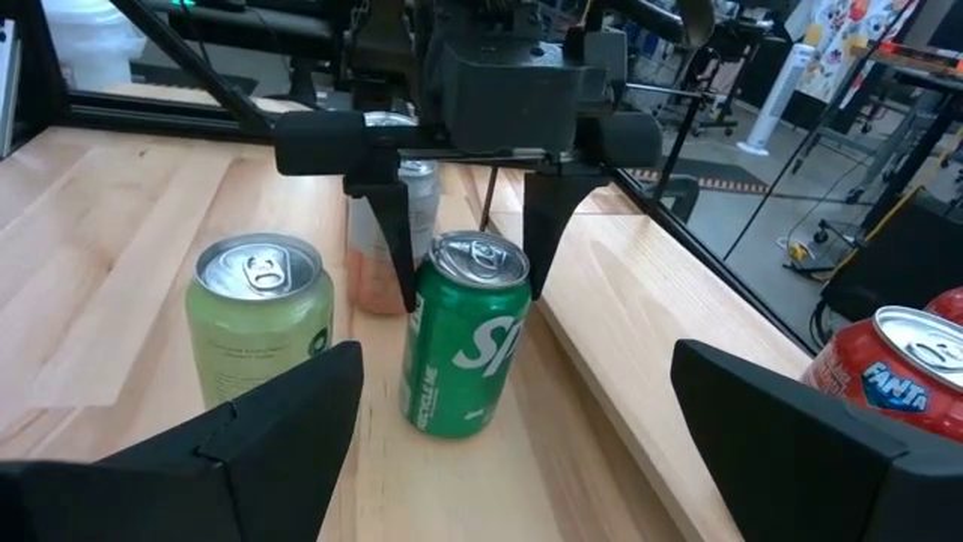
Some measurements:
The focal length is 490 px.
Counting items across the picture from one side, which side, right or left, should you count from for the green can seen at 467,321 to be counted after the red can seen at 888,366?
A: left B: right
B

Setting something down next to the green can seen at 467,321 but not between the green can seen at 467,321 and the red can seen at 888,366, which side of the green can seen at 467,321 should it go, left or right?
A: left B: right
A

